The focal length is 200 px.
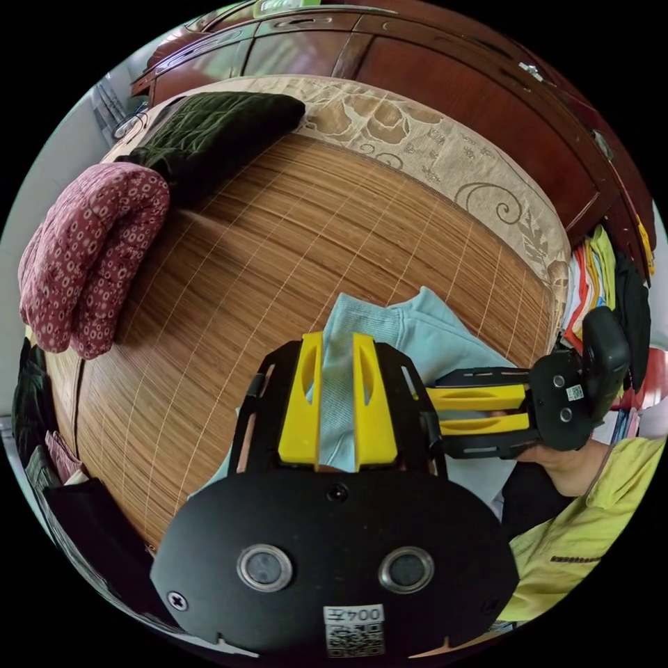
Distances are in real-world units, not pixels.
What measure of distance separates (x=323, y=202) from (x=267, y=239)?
113 mm

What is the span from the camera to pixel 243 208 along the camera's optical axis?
0.269 meters

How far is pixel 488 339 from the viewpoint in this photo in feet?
0.919

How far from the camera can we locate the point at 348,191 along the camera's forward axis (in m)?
0.286

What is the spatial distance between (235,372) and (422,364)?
0.242 meters

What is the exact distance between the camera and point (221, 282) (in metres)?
0.256

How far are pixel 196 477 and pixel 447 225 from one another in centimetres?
61.8

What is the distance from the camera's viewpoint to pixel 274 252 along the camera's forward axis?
0.267 meters

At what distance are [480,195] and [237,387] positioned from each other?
0.589 metres

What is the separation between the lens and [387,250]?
0.281m

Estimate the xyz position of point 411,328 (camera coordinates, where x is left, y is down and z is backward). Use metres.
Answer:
(-0.087, -0.013, -0.219)

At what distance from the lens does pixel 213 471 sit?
227mm

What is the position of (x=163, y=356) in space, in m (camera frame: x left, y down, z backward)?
(0.272, 0.026, -0.236)

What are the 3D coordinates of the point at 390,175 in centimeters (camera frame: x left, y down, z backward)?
(-10.5, -32.4, -29.7)

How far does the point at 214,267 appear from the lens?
0.257 metres

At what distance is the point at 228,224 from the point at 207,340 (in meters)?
0.193

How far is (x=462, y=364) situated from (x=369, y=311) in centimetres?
14.1

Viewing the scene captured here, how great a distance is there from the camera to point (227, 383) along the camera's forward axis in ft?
0.804
